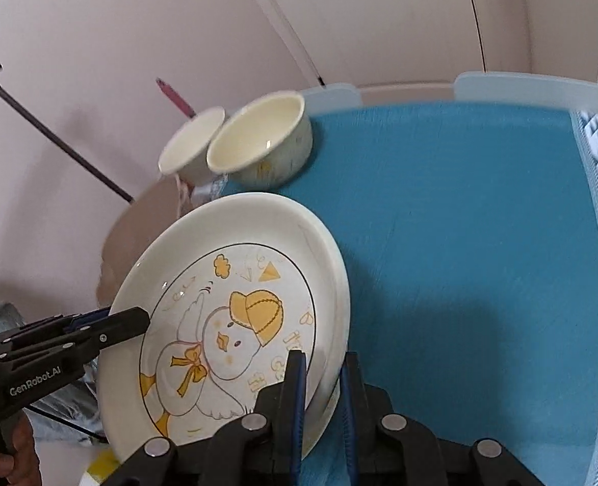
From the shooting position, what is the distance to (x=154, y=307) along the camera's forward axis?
187mm

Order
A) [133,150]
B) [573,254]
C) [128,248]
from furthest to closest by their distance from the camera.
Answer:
[133,150], [128,248], [573,254]

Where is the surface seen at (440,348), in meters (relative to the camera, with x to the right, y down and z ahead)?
(0.073, 0.053, 0.142)

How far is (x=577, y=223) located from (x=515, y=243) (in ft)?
0.160

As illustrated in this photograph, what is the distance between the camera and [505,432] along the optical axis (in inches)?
4.06

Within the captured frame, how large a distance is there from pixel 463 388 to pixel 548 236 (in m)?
0.103

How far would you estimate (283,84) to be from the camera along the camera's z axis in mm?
1130

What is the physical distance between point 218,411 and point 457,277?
0.486 feet

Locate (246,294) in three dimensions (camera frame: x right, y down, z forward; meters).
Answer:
(-0.029, 0.028, 0.171)

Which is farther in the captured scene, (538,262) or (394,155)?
(394,155)

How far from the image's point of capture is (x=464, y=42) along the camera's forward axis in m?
0.804

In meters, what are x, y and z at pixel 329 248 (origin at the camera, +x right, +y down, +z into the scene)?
(0.012, 0.002, 0.123)

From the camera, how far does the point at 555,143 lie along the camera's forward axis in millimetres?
163

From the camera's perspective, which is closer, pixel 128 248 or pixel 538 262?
pixel 538 262

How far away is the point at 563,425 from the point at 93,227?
834 millimetres

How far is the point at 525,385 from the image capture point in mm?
110

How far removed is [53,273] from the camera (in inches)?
21.37

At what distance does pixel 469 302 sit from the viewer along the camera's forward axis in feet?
0.480

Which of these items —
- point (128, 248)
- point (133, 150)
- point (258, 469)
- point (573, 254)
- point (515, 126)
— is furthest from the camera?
point (133, 150)

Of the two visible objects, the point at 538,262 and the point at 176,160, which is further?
the point at 176,160

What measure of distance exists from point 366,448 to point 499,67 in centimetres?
123.0

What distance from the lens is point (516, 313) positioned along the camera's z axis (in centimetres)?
13.1

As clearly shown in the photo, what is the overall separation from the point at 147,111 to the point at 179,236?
0.710 metres
